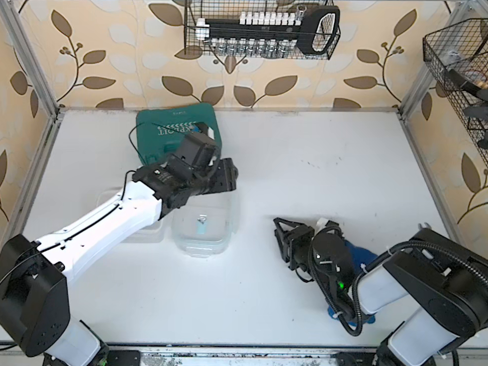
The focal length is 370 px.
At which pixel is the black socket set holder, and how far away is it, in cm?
(256, 35), 86.6 cm
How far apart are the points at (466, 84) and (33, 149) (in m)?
1.167
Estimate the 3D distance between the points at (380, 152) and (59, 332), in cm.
100.9
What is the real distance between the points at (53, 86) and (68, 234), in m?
0.852
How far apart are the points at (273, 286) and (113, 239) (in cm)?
50.5
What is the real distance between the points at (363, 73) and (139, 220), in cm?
90.5
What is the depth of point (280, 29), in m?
0.857
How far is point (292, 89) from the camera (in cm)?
120.7
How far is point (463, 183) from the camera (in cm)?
100.5
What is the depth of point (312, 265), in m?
0.741
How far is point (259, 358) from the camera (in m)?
0.774
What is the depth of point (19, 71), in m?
1.084
